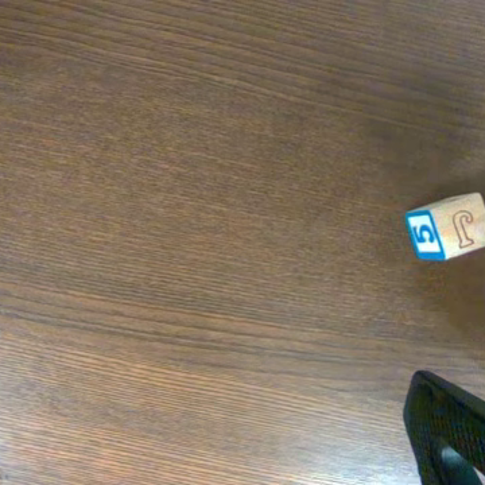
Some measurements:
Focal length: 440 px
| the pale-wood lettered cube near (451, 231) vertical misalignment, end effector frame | 3cm down. |
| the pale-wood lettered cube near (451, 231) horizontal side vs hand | Right. |
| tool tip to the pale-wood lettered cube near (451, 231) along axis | 15cm. |
